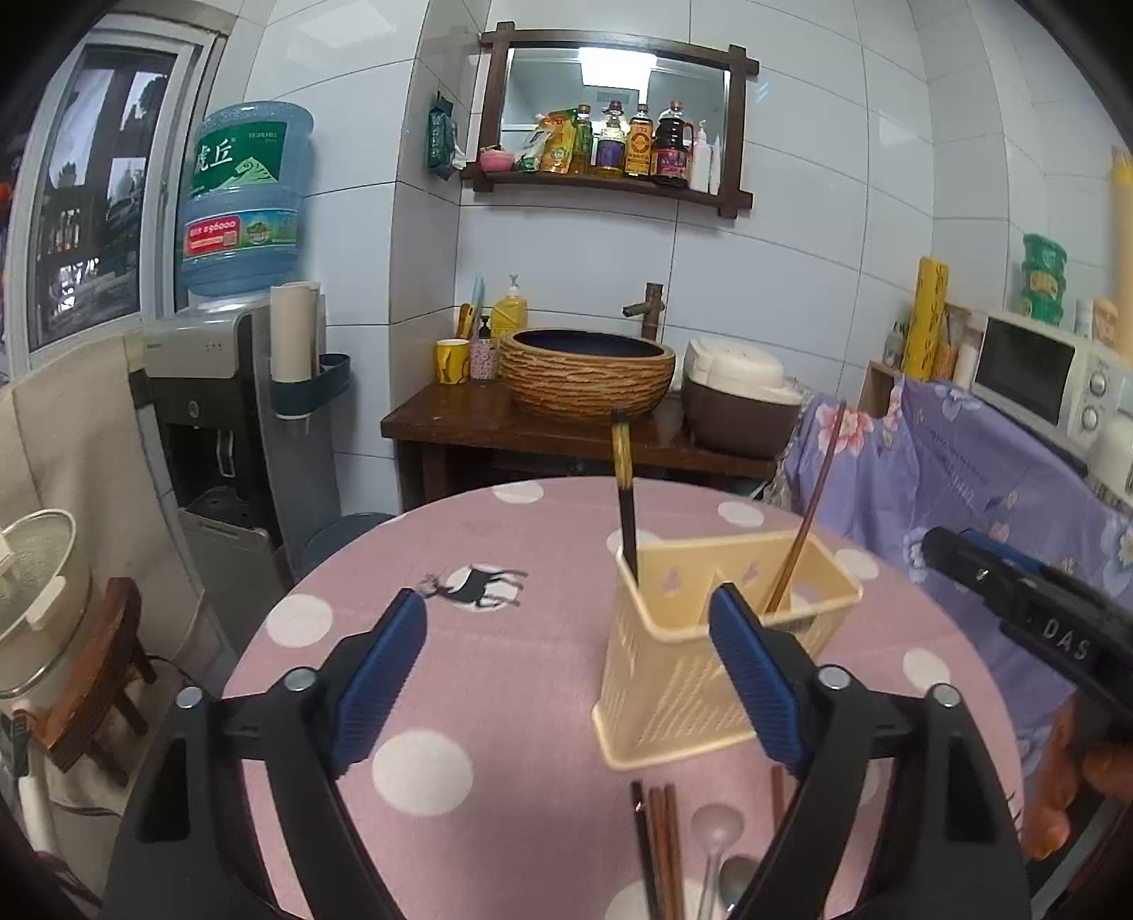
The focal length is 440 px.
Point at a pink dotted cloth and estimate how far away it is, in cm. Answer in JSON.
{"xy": [497, 812], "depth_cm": 21.5}
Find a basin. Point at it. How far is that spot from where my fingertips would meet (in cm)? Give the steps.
Where the fingertips would meet: at (566, 587), depth ≈ 13.1 cm
Basin: at (560, 371), depth ≈ 77.9 cm
Forward = object depth - fingertip depth = 77.9 - 13.1 = 64.8 cm
Right of the fingertips ≈ -1.3 cm
Down from the fingertips ≈ -22.2 cm
Straight-line distance = √(forward² + right² + down²) = √(64.8² + (-1.3)² + (-22.2)²) = 68.5 cm
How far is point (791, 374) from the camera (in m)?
1.159
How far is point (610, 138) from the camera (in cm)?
83.9
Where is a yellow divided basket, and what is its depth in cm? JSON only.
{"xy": [666, 704], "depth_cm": 21.4}
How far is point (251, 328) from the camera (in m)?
0.546
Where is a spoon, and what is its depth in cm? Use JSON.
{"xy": [717, 825], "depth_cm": 20.6}
